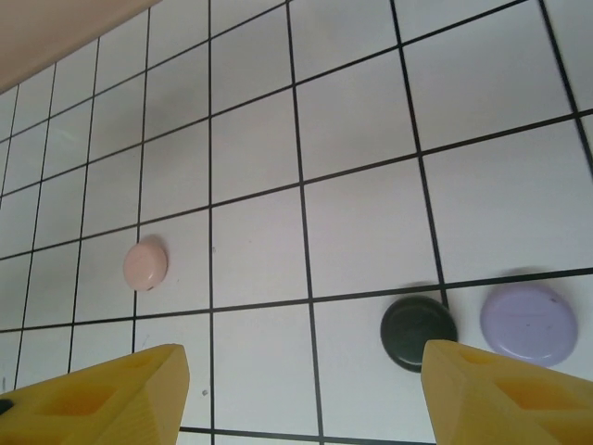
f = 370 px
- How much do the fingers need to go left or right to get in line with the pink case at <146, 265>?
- 151 millimetres to the left
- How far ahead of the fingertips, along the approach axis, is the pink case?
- Approximately 237 millimetres
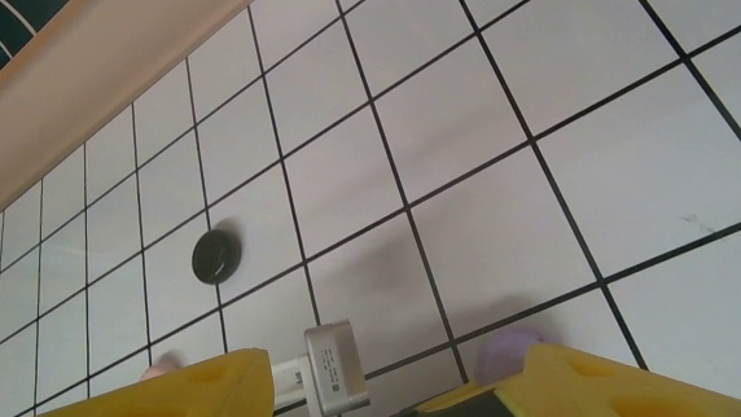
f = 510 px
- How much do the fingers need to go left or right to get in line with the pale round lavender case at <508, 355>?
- 67 millimetres to the right
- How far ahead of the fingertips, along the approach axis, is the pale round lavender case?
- Approximately 148 millimetres
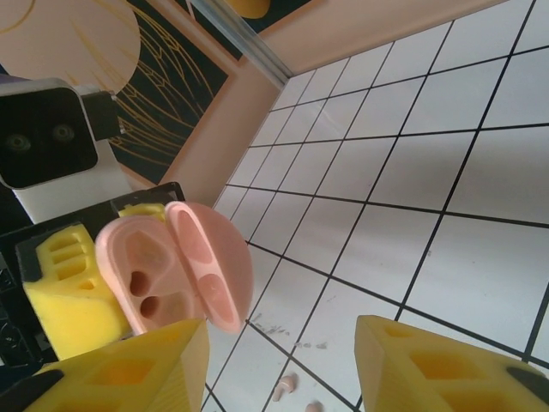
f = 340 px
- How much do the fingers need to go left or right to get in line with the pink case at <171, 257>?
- 38 millimetres to the left
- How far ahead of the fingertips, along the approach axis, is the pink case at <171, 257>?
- Approximately 31 millimetres
